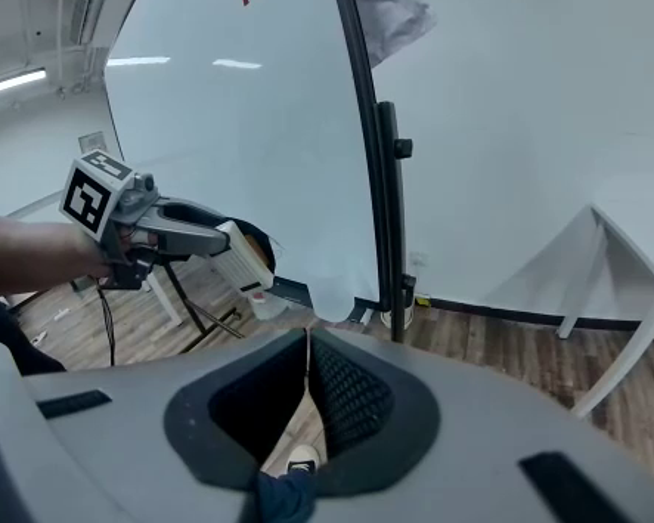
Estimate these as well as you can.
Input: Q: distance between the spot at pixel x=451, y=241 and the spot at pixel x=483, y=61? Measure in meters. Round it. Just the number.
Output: 0.91
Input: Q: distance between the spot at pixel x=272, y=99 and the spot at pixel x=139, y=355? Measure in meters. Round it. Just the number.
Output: 2.08
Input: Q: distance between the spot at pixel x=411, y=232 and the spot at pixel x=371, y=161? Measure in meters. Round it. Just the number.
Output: 1.10
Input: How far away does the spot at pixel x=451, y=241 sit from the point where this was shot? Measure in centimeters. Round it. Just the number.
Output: 118
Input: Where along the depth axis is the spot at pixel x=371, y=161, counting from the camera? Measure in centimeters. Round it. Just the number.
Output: 27
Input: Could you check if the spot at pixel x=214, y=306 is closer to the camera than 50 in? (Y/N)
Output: N
